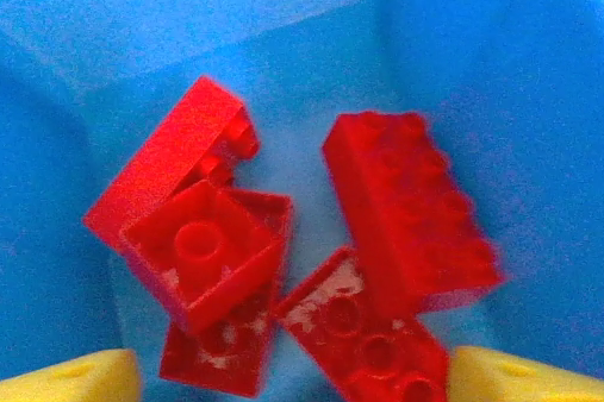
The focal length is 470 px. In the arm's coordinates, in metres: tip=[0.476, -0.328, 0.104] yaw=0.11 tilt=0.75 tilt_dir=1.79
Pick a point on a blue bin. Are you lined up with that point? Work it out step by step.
Blue bin: at (510, 26)
Going straight down, the gripper lands at: (313, 362)
Error right in the picture ≈ 0.048 m
Error up in the picture ≈ 0.070 m
Picture right, in the arm's axes = (cos(yaw), sin(yaw)) = (cos(0.11), sin(0.11)) = (0.994, 0.110)
Picture up, in the arm's axes = (-sin(yaw), cos(yaw)) = (-0.110, 0.994)
Move = error right × picture right + error up × picture up = 0.048 × (0.994, 0.110) + 0.070 × (-0.110, 0.994) = (0.040, 0.075) m
New position = tip + move = (0.476, -0.328) + (0.040, 0.075) = (0.516, -0.253) m
Length of the move = √(0.040² + 0.075²) = 0.085 m
Lined up (within 0.02 m)? 0.085 ≥ 0.02, so no
